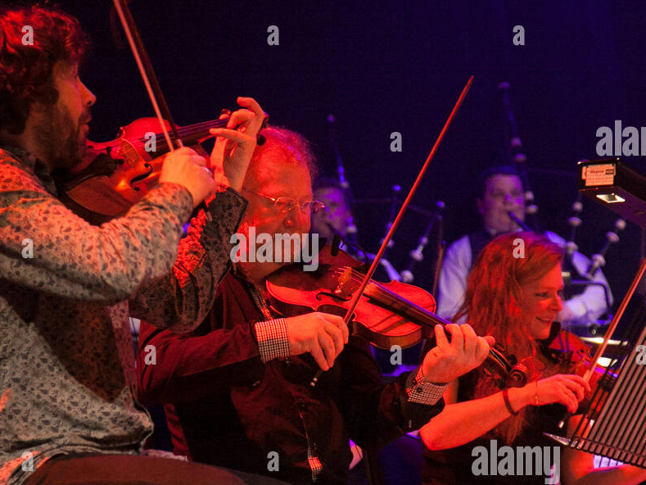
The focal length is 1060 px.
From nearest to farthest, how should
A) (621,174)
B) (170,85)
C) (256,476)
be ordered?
(256,476) → (621,174) → (170,85)

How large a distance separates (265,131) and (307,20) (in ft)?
8.97

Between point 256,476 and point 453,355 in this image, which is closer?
point 256,476

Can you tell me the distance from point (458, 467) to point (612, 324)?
20.3 inches

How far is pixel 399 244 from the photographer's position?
567cm

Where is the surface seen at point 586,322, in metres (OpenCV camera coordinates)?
(1.20, 0.37, 4.91)

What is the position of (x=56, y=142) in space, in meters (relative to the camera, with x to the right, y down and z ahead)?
(-0.47, -0.17, 1.86)

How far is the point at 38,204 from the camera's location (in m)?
1.65

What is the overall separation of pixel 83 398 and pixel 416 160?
3924 mm

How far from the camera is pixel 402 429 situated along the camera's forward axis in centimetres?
238

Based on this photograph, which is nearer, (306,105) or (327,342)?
(327,342)

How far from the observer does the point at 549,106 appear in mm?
5701

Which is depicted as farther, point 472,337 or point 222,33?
point 222,33

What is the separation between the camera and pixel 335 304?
2402 millimetres

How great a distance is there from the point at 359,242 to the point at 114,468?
3.93 meters

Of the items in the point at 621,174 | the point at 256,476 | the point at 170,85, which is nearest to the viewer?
the point at 256,476

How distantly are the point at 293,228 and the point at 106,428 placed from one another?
88 cm

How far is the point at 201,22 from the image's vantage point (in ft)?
16.5

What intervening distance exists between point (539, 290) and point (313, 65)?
2692 mm

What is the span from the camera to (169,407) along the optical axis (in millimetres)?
2343

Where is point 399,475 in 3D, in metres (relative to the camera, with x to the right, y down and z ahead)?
(0.20, 0.61, 2.77)

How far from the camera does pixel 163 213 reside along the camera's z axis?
1.72 metres

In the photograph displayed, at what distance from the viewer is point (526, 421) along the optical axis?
268cm
